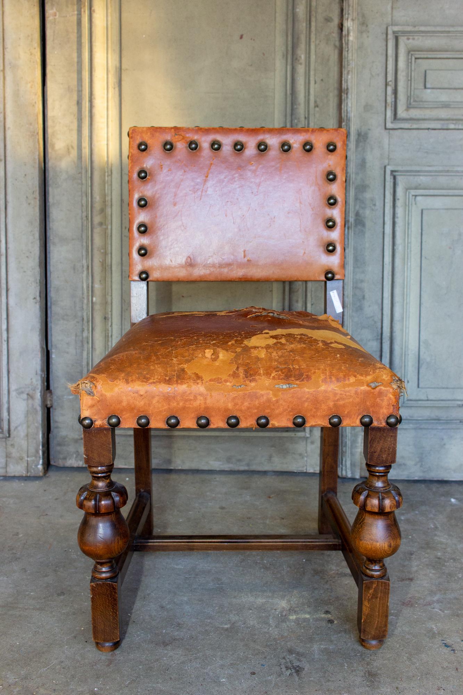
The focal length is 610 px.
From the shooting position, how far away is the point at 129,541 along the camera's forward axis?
4.19 feet

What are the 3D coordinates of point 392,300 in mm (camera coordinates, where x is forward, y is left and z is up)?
(1892, -497, 144)

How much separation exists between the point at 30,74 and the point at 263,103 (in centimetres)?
71

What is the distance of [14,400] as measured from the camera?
6.36 feet

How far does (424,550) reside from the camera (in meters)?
1.47

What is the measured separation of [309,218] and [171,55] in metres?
0.79

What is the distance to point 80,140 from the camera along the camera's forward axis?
1883mm

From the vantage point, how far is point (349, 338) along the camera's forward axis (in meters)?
1.18

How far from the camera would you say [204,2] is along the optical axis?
5.93 feet

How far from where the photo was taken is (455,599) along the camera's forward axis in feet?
4.14

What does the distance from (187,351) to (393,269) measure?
3.40 feet

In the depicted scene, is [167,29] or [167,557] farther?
[167,29]

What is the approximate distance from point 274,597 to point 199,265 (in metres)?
0.74

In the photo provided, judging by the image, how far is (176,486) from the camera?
1.86 meters

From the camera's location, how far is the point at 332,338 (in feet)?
3.69

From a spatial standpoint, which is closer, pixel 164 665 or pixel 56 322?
pixel 164 665

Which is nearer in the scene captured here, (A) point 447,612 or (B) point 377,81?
(A) point 447,612

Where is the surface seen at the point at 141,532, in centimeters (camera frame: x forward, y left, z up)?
(145, 21, -44)

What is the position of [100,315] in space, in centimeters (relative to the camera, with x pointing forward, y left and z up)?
(194, 41, 10)

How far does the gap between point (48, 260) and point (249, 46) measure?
0.89 meters

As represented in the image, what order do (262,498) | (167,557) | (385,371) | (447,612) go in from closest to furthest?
1. (385,371)
2. (447,612)
3. (167,557)
4. (262,498)

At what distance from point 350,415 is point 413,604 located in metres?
0.50

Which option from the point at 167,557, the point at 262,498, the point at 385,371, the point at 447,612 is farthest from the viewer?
the point at 262,498
